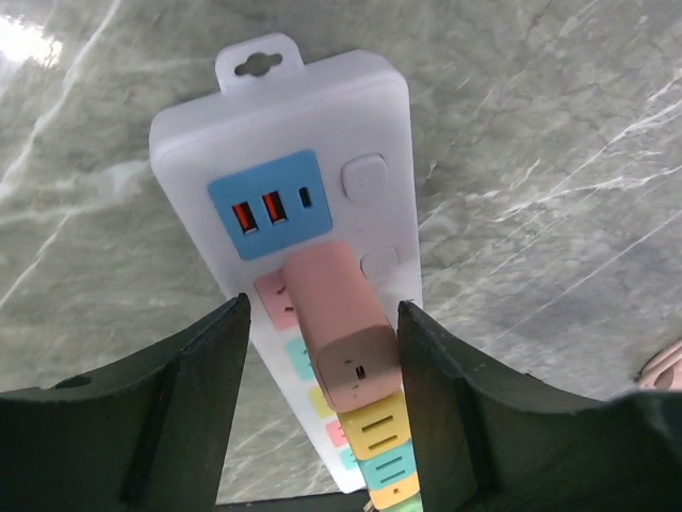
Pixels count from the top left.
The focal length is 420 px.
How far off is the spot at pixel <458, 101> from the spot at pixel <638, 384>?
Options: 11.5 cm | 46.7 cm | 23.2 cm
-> 46.7 cm
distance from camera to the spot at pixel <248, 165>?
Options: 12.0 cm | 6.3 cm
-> 12.0 cm
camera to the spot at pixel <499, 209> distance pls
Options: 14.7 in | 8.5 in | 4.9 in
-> 8.5 in
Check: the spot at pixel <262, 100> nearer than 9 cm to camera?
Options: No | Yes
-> No
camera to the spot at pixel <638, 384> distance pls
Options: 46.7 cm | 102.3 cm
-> 46.7 cm
